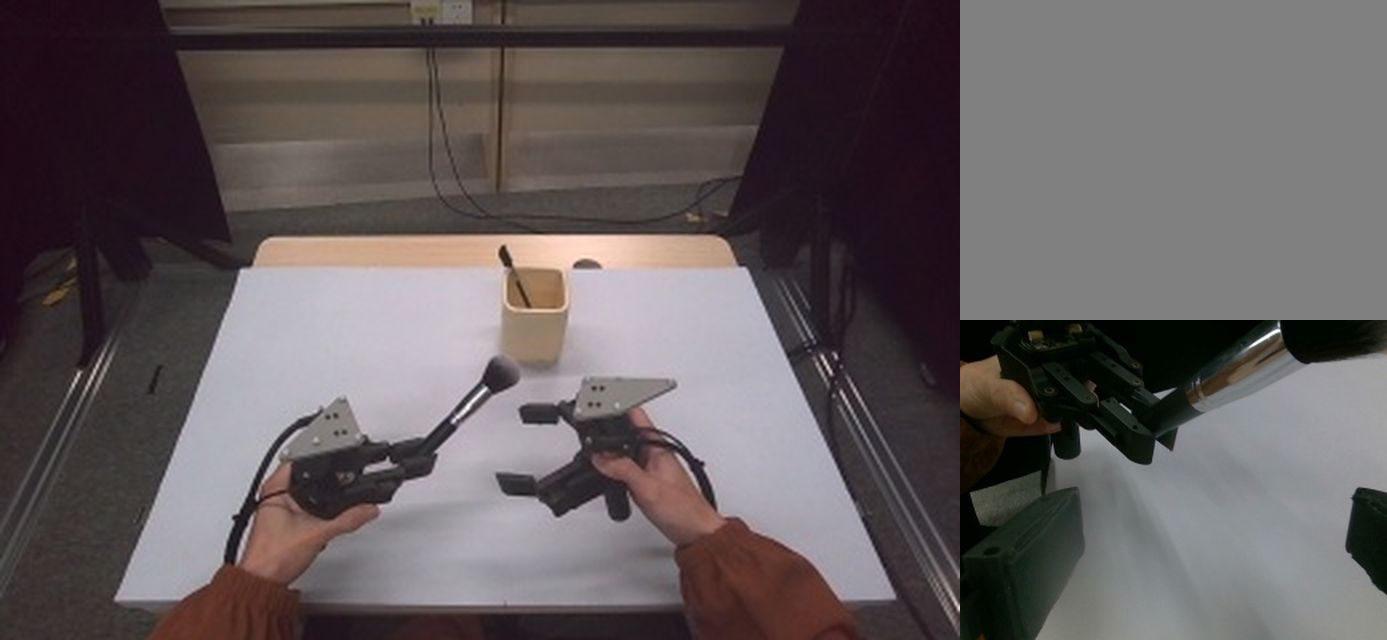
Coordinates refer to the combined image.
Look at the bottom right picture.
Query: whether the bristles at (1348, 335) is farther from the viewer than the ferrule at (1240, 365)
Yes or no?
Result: No.
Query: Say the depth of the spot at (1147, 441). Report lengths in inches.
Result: I'd say 6.2 in.
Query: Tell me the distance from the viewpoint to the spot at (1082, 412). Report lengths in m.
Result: That's 0.170 m.
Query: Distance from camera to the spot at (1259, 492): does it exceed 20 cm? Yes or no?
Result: Yes.
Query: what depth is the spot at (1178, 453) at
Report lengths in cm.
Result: Close to 32.3 cm.
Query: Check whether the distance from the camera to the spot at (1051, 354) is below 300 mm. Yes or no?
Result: Yes.
